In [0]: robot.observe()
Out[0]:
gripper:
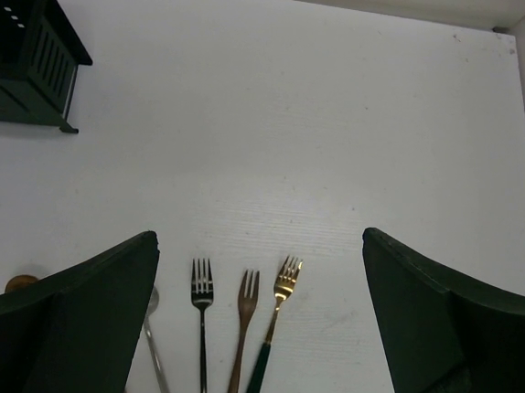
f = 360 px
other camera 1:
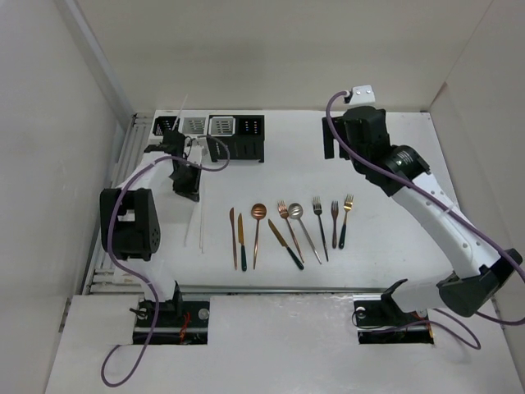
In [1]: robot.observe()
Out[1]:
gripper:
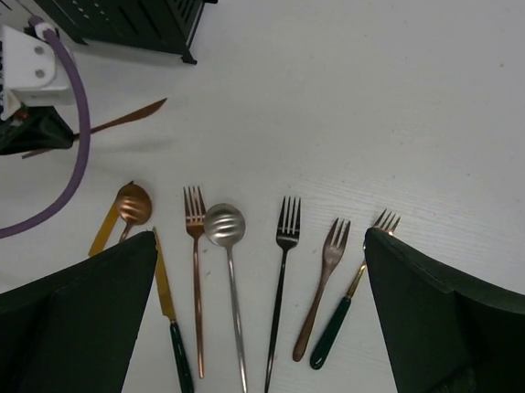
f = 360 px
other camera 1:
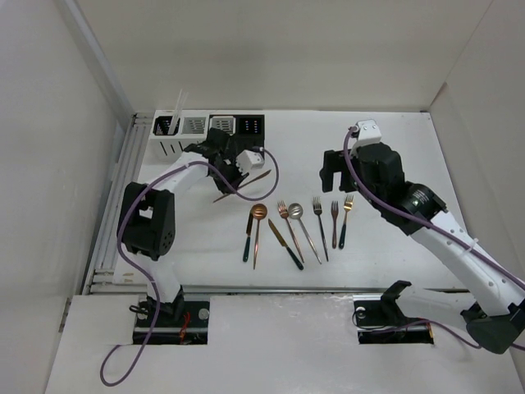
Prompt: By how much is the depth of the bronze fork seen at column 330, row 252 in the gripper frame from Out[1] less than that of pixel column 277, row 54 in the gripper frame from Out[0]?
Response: 5 in

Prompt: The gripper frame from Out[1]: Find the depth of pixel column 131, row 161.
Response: about 18 in

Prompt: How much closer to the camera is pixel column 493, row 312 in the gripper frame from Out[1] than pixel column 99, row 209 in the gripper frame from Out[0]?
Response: 15 in

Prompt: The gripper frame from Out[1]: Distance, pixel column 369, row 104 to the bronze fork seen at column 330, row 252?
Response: about 8 in

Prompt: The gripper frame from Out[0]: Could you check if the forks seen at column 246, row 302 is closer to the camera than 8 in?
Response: no

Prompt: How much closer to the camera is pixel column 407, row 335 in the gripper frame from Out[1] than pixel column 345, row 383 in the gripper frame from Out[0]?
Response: 13 in

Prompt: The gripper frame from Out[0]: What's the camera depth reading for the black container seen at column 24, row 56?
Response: about 14 in

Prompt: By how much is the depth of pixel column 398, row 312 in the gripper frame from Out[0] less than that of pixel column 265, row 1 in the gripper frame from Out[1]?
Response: 15 in

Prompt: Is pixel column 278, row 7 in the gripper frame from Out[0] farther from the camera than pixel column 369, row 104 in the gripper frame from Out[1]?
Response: yes

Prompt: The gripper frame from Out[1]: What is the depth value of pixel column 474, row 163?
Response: about 16 in

